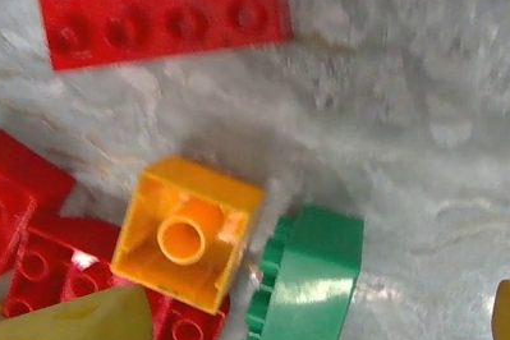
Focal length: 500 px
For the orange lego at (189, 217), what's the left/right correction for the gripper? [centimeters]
left: 3
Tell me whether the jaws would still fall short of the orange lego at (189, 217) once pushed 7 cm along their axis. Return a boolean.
False
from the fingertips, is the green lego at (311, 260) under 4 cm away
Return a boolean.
True
